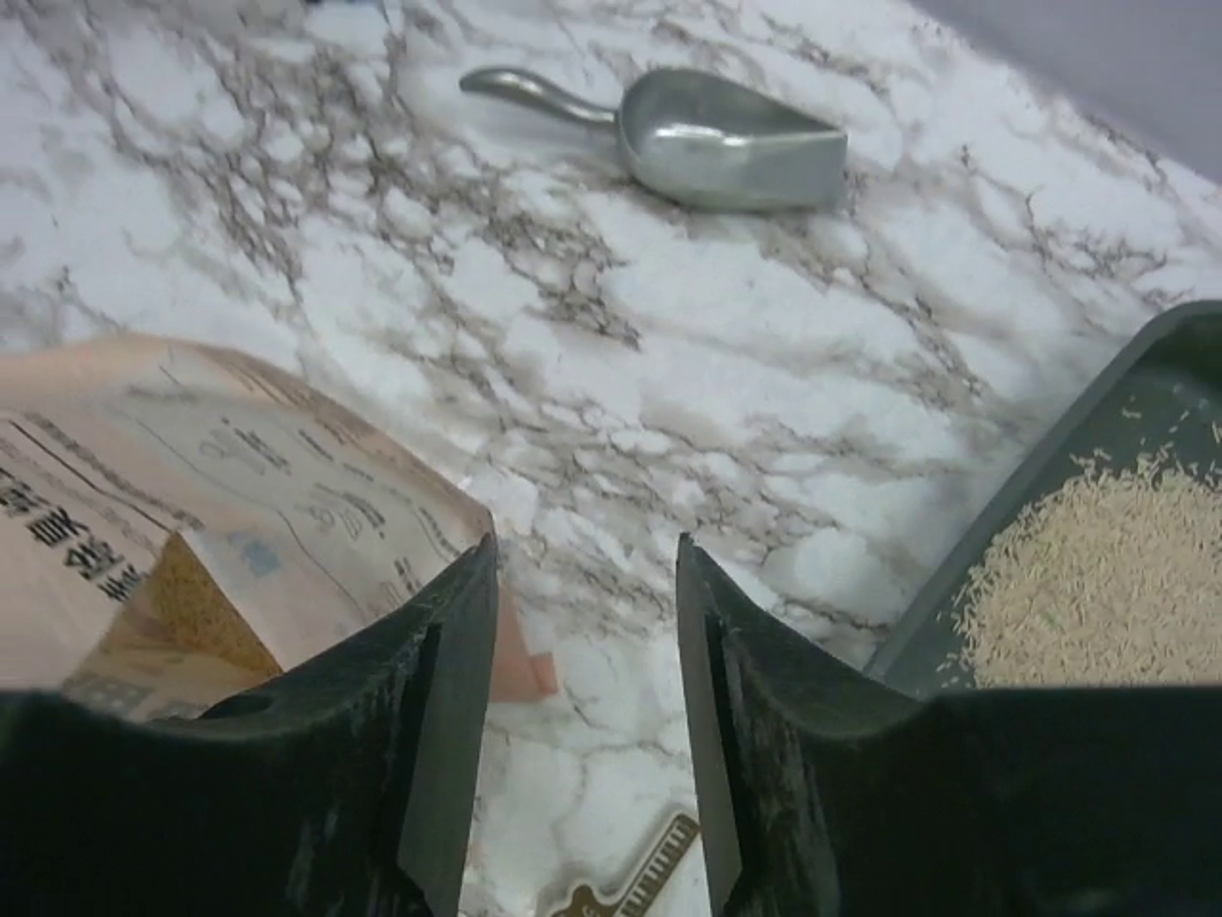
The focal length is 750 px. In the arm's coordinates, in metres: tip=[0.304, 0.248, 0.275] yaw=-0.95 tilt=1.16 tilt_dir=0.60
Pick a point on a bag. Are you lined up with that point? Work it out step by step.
Bag: at (212, 497)
Where the gripper would land, going straight down: (577, 637)
Offset right in the image ~ -0.122 m
Offset up in the image ~ 0.036 m
Image right, in the arm's axes = (cos(yaw), sin(yaw)) = (cos(-0.95), sin(-0.95)) = (0.582, -0.813)
Image up, in the arm's axes = (-sin(yaw), cos(yaw)) = (0.813, 0.582)
Move = offset right * image right + offset up * image up = -0.122 * (0.582, -0.813) + 0.036 * (0.813, 0.582) = (-0.042, 0.120) m
Goal = tip + move = (0.304, 0.248) + (-0.042, 0.120) = (0.262, 0.368) m
Length of the move = sqrt((-0.042)**2 + 0.120**2) = 0.127 m
Lined up (within 0.02 m)? 0.127 >= 0.02, so no
